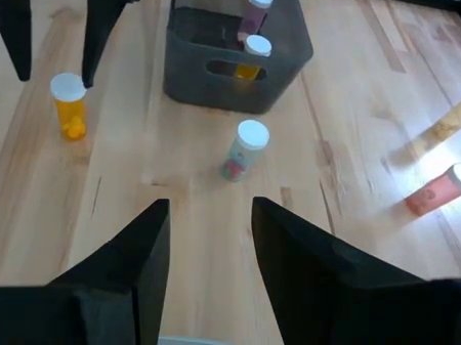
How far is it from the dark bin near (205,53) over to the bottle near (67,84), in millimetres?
120 millimetres
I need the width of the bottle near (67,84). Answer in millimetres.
21 millimetres
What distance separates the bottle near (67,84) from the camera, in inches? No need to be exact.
10 inches
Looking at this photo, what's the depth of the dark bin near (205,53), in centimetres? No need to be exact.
29 centimetres
